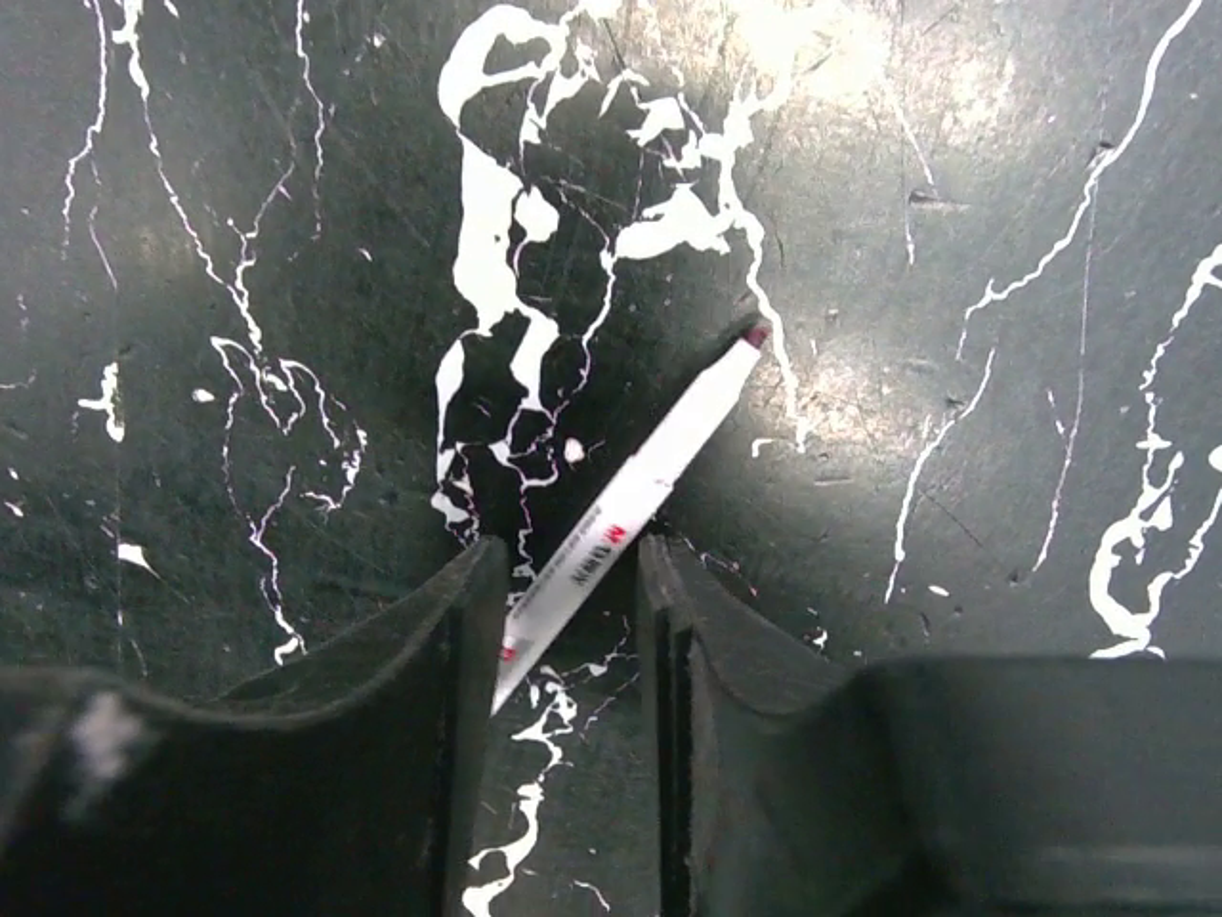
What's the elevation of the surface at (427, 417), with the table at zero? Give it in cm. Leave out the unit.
0.0
